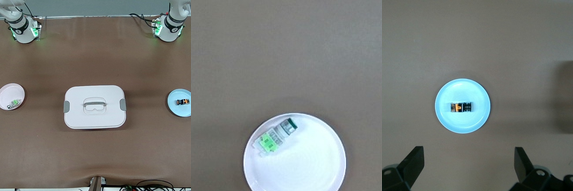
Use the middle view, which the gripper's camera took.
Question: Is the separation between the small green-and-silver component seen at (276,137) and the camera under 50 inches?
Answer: Yep

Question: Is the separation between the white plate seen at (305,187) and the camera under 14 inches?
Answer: Nope

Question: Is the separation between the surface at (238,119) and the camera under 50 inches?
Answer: Yep

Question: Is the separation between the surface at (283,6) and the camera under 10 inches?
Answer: Nope

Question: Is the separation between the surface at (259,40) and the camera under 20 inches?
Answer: Nope

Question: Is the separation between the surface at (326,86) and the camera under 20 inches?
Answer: Nope

